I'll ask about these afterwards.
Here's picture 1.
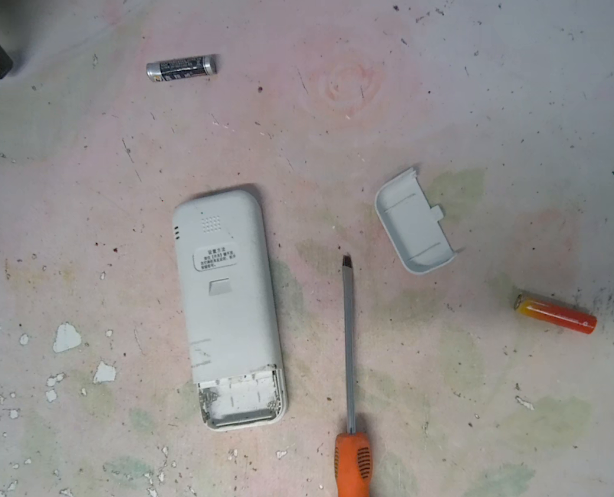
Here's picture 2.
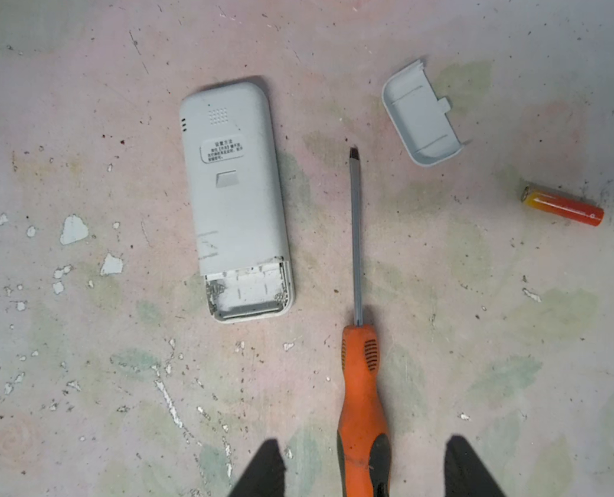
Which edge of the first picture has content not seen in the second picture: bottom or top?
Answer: top
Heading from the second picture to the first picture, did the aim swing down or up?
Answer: up
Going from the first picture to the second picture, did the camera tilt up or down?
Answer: down
